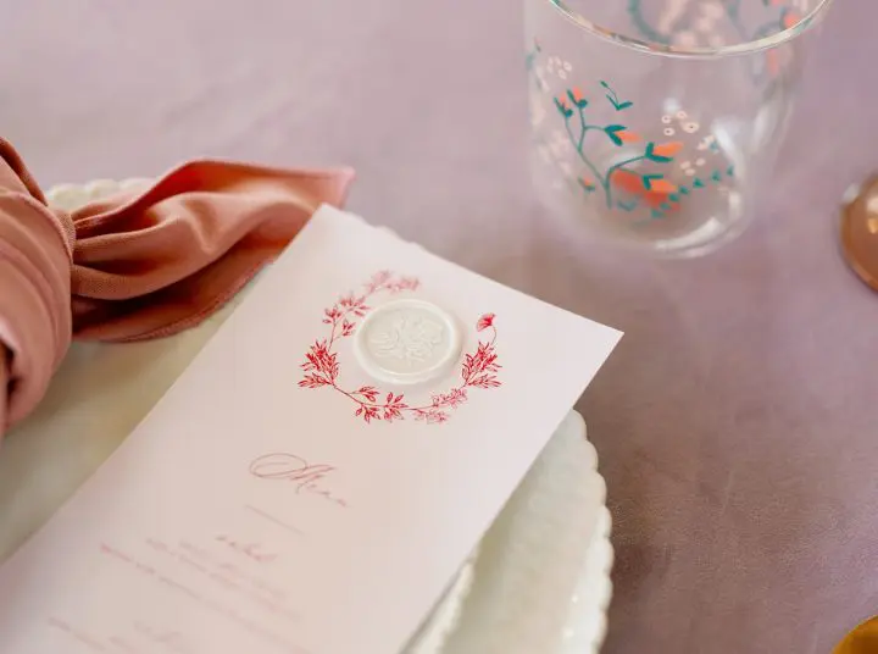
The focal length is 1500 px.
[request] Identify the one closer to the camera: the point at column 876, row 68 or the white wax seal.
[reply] the white wax seal
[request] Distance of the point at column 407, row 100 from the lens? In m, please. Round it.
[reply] 0.50m
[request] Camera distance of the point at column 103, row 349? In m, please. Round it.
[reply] 0.41m
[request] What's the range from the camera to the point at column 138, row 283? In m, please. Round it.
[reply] 0.40m
